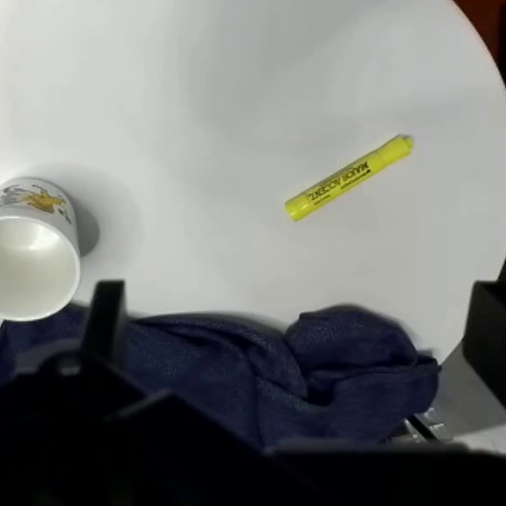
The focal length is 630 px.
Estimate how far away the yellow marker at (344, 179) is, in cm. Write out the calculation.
Physical size ~ 12.2 cm
Endpoints: (288, 213), (411, 140)
Size in pixels = sqrt((411 - 288)**2 + (213 - 140)**2) = 143 px
Depth = focal length * physical size / size in pixels = 630 * 12.2 / 143 = 53.7 cm
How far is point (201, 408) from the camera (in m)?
0.626
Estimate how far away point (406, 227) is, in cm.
59.7
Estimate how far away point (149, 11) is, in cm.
48.0
